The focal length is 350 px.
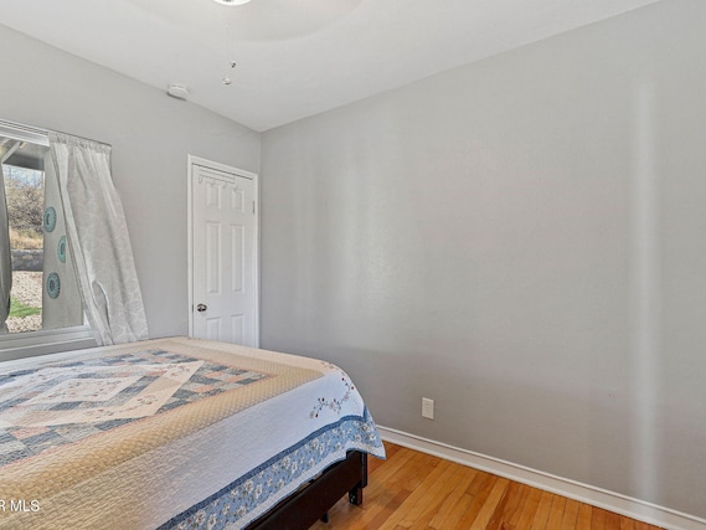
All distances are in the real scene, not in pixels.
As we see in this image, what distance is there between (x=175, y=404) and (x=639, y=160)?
238 centimetres

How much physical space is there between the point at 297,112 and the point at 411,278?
66.8 inches

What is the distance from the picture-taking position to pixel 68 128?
7.08 ft

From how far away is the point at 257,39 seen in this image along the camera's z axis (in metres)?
2.01

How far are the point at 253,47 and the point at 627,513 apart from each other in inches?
127

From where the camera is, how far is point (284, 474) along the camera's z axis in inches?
54.7

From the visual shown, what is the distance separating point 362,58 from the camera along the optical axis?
2229mm

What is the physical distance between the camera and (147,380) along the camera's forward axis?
1.55 meters

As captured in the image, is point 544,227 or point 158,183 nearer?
point 544,227

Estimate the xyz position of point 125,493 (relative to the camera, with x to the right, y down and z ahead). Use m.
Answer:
(-0.60, 0.60, 0.93)

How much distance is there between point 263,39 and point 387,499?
2646mm

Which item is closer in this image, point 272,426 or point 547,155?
point 272,426

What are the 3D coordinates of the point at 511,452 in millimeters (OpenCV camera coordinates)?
(947, 1117, 2124)

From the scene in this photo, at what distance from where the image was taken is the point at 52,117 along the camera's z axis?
2.09 m

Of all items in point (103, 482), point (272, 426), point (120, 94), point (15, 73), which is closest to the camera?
point (103, 482)

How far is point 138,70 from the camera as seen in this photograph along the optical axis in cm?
235

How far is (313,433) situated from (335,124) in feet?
7.53

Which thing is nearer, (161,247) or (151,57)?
(151,57)

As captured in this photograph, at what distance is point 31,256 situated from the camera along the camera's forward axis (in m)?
2.07

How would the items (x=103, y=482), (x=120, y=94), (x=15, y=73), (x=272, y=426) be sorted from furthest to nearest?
(x=120, y=94)
(x=15, y=73)
(x=272, y=426)
(x=103, y=482)

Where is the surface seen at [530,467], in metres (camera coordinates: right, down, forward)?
(1.03, 1.17, 2.06)

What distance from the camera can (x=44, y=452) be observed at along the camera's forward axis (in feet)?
3.15

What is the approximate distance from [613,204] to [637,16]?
3.10 ft
